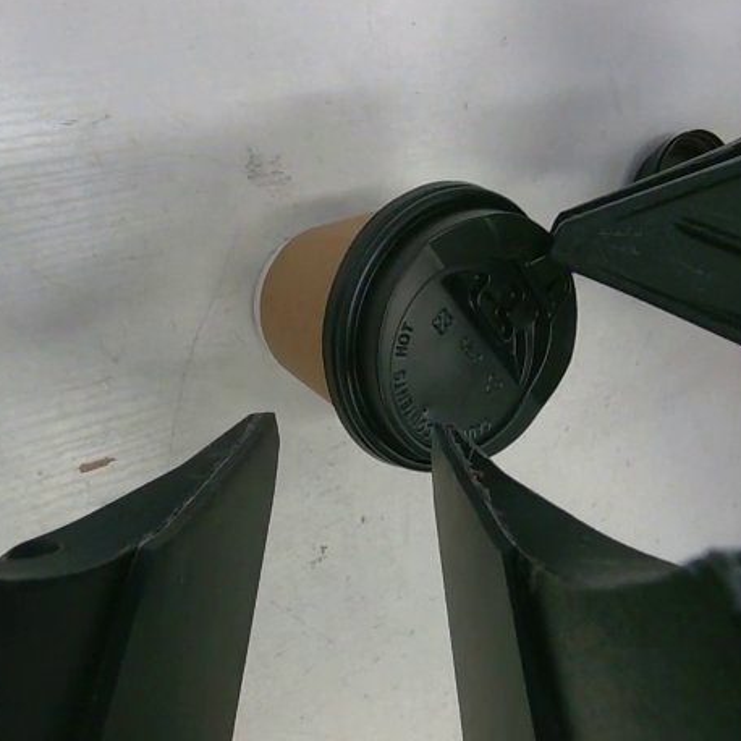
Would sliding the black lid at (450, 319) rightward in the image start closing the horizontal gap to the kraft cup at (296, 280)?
no

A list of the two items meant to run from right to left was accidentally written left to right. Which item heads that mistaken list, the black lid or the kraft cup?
the kraft cup

